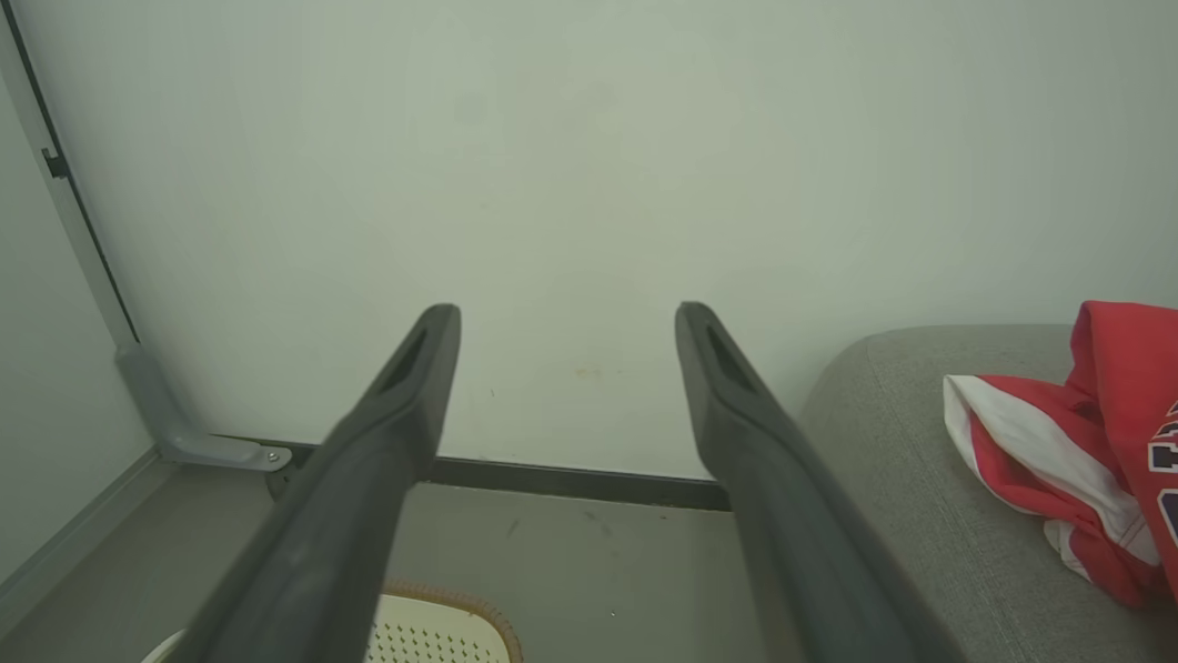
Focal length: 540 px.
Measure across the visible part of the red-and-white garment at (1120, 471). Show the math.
True size: about 15.7 cm
Edges: (1120, 303), (1120, 600)
Size in the image = 600 - 303 = 297 px
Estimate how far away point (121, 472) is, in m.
0.737
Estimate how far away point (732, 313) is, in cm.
61.4
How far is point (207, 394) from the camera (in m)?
0.814
